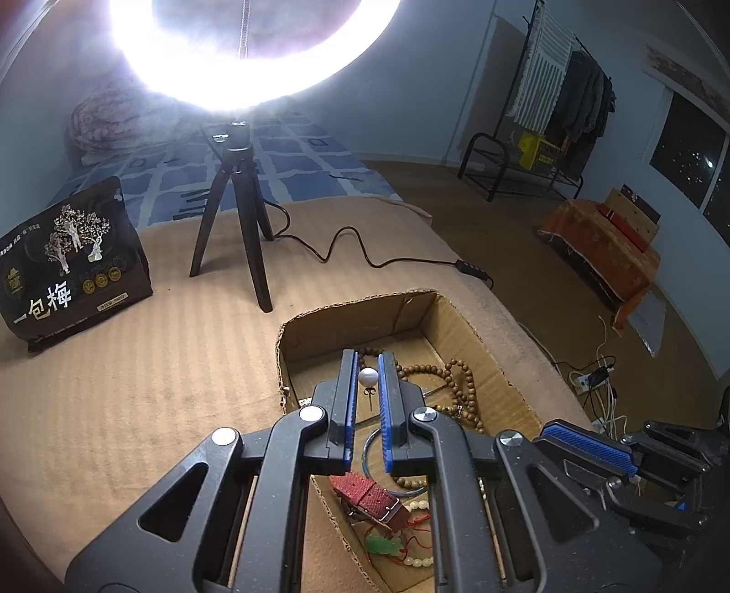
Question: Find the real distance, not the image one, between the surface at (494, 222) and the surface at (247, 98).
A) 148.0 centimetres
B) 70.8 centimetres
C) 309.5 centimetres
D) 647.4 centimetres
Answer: A)

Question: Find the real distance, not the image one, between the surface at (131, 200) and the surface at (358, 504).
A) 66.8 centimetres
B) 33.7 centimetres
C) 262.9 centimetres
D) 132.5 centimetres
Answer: A)

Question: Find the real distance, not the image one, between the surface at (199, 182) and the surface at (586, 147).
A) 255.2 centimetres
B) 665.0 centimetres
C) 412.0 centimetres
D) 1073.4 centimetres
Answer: A)

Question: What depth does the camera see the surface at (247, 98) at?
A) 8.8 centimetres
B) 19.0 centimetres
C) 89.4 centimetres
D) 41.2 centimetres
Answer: B)

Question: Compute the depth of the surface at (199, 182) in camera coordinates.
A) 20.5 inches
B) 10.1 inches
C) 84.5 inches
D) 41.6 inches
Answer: A)

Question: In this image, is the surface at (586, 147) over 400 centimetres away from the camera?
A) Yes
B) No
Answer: B)

